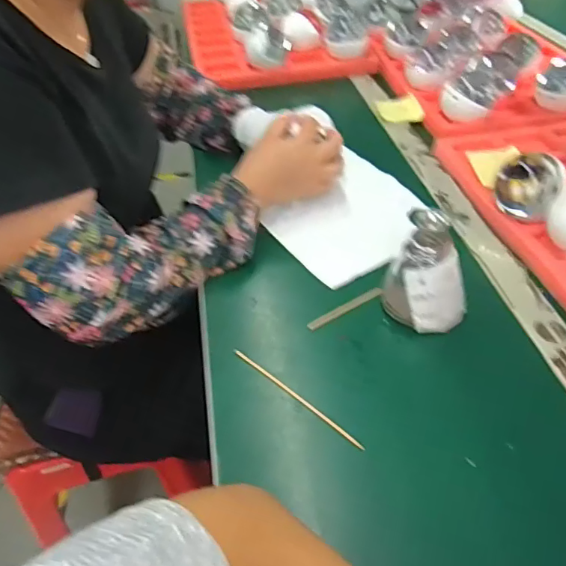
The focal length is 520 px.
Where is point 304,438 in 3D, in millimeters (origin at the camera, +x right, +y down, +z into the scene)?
(22, 157, 523)

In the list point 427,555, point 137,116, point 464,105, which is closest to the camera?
point 427,555

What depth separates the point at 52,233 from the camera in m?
0.445

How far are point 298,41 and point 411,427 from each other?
760 millimetres

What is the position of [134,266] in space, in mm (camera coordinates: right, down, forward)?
(-142, -16, 499)

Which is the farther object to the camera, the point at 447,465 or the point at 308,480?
the point at 308,480

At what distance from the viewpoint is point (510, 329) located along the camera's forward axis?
48.7cm

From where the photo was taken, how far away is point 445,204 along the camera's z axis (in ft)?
2.120

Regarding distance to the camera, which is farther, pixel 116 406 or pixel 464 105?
pixel 464 105

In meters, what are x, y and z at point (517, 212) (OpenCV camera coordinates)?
(0.262, -0.079, 0.576)

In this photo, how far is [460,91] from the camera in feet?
2.474

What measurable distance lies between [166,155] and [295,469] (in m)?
0.878

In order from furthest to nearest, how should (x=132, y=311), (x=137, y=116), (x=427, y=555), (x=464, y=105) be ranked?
(x=464, y=105) > (x=137, y=116) > (x=132, y=311) > (x=427, y=555)

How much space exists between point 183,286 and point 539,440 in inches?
14.04

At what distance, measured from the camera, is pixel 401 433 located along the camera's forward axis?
19.13 inches

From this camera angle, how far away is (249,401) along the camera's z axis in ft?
1.785

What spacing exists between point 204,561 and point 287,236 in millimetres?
404

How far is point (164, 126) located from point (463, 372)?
0.583 m

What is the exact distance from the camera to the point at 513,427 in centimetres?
43.9

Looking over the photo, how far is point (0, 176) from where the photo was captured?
0.458 meters

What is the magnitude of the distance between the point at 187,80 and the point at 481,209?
0.468 meters

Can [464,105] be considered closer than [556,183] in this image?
No

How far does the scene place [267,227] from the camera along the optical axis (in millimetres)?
620
